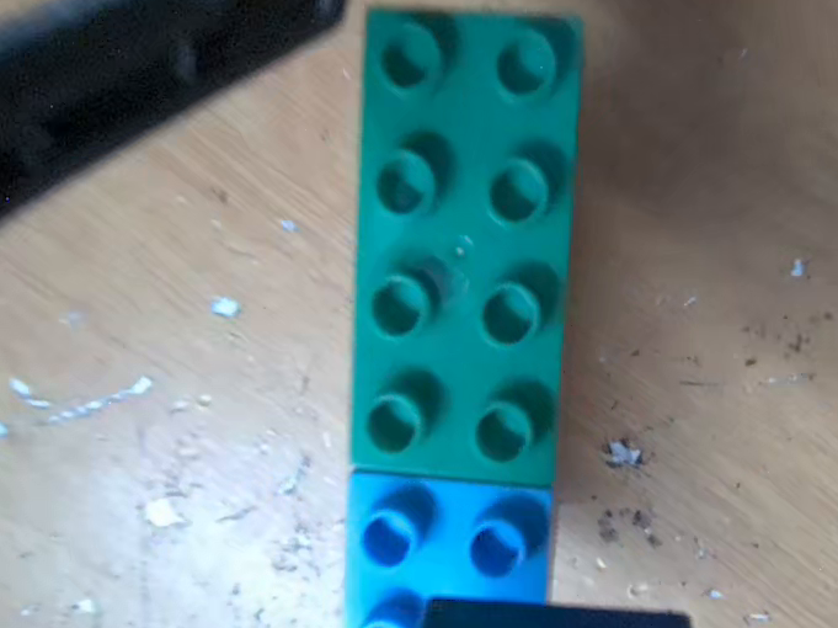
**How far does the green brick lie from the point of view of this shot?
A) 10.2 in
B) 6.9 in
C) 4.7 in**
C) 4.7 in

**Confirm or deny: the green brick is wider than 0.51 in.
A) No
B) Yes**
B) Yes

